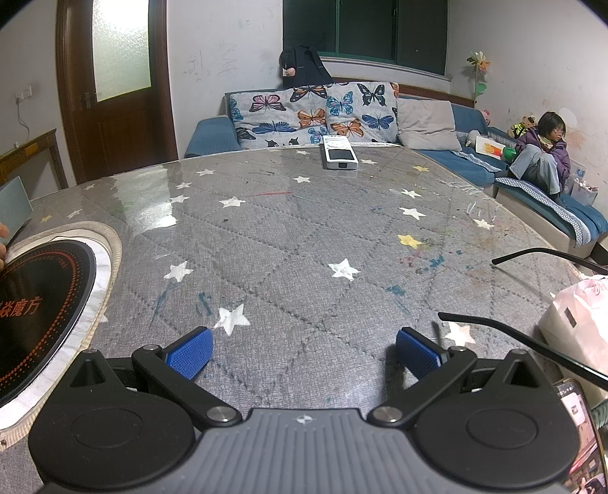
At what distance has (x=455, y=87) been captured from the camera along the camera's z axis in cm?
242.9

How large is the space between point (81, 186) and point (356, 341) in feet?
1.767

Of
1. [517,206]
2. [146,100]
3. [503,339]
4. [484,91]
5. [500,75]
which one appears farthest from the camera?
[484,91]

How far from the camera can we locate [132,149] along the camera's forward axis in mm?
1797

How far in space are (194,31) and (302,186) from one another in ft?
6.053

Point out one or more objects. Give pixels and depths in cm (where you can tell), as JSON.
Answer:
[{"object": "bluish-grey box", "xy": [13, 205]}, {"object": "pink-white packet", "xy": [578, 315]}, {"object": "person", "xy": [540, 156]}, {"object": "round black induction plate", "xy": [42, 304]}, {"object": "phone", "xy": [580, 425]}, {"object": "white remote", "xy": [339, 153], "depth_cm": 40.8}]

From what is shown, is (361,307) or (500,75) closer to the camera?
(361,307)

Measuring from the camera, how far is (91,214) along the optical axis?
11.63 inches

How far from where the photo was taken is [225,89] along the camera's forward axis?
159.6cm

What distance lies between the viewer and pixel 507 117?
191.6 cm

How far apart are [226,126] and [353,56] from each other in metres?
1.856

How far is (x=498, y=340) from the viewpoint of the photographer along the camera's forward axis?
0.484ft

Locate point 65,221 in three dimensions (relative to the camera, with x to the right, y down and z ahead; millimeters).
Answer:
(-330, -55, 284)

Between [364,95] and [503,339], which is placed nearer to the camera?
[503,339]

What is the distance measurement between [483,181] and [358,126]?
0.917 metres

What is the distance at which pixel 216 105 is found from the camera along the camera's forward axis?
1.644 metres

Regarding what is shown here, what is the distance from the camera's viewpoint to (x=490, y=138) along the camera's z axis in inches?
80.34

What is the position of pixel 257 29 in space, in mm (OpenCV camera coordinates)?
(-307, -1555, 1396)
